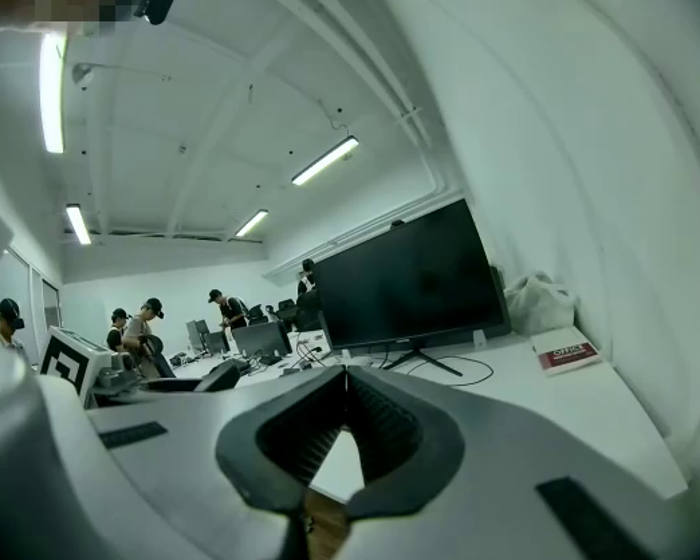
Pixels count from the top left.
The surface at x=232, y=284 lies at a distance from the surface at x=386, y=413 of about 4.98 metres.
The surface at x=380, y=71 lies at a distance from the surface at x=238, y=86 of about 1.45 metres.
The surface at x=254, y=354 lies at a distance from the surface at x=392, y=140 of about 3.47 metres.
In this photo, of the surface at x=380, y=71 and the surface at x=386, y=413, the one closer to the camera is the surface at x=386, y=413.
